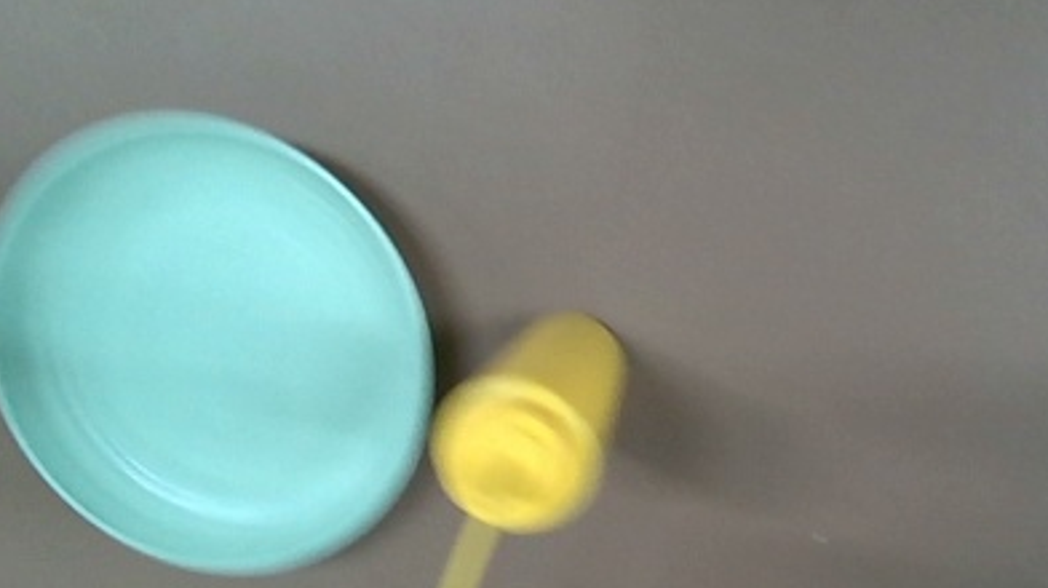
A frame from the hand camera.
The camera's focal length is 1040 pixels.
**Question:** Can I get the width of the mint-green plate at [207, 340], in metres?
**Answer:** about 0.204m

